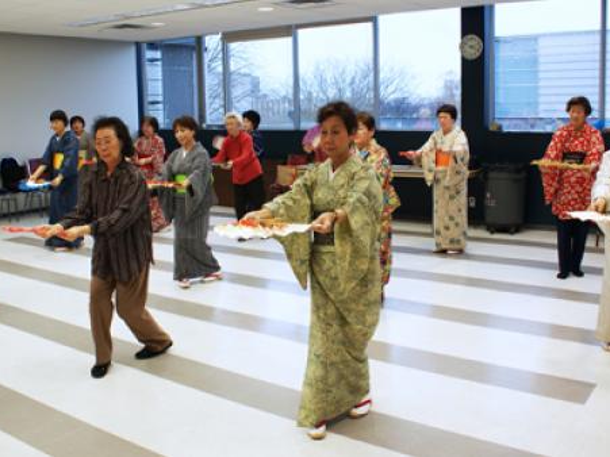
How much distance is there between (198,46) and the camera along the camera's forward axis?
42.2 ft

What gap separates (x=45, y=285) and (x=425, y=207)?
5218 millimetres

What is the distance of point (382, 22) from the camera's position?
1073 centimetres

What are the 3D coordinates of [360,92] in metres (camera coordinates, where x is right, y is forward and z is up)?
(0.77, 11.07, 1.90)

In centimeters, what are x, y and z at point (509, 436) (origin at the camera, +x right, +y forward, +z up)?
(97, 379, -99)

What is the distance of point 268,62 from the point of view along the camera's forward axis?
12.1 meters

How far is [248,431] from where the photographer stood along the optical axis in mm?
3911

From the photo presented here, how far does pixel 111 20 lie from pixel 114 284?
20.7 ft

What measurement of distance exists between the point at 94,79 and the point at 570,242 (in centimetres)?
859

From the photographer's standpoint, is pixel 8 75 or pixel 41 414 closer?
pixel 41 414

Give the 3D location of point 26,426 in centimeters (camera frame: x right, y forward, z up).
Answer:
(-144, 405, -102)

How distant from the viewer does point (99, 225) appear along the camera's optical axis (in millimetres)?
4466

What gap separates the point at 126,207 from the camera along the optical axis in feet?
14.8

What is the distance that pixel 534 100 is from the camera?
9.71 meters

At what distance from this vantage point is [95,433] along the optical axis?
3.95 metres

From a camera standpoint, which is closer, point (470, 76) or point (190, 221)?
point (190, 221)

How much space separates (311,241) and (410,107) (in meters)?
7.19

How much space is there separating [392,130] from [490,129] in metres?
1.39

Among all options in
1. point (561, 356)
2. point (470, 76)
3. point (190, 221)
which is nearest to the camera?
point (561, 356)

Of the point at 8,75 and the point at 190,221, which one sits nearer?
the point at 190,221

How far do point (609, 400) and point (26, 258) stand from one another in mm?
6337

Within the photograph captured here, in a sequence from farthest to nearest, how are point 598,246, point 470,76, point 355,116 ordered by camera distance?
point 470,76 > point 598,246 > point 355,116

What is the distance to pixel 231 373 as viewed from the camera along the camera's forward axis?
4.74 meters
